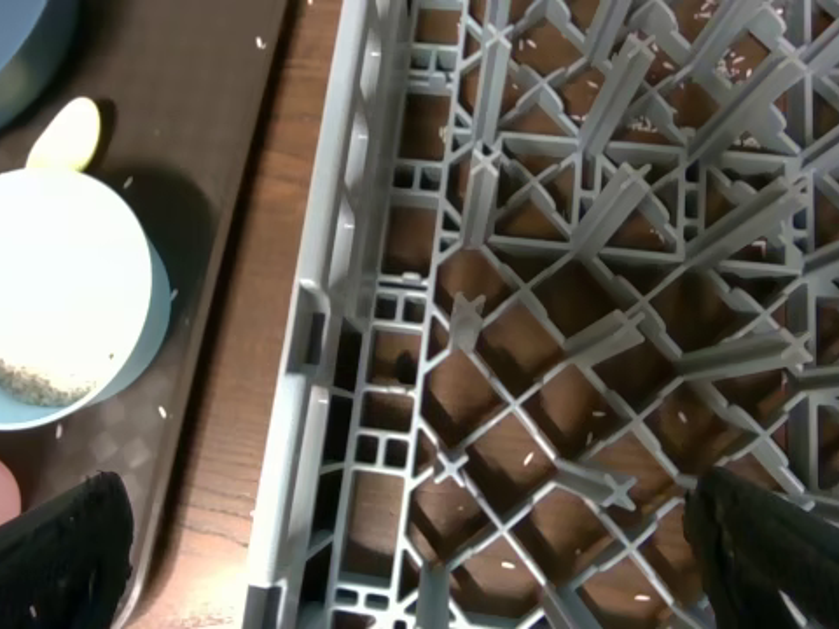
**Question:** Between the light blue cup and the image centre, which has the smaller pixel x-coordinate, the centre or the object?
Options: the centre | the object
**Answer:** the object

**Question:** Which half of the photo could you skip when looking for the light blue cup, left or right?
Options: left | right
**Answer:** right

